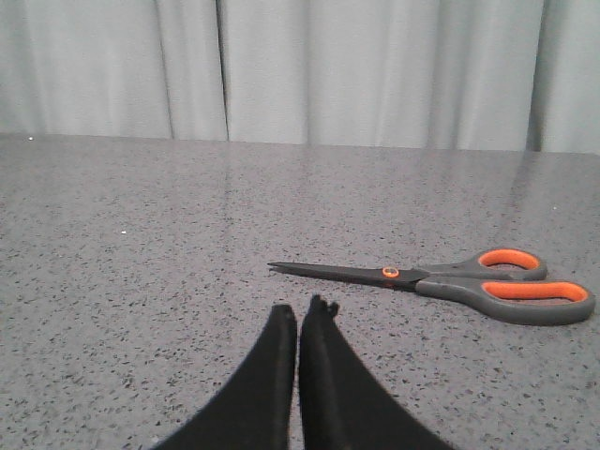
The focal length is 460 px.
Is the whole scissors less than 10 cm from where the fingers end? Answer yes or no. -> no
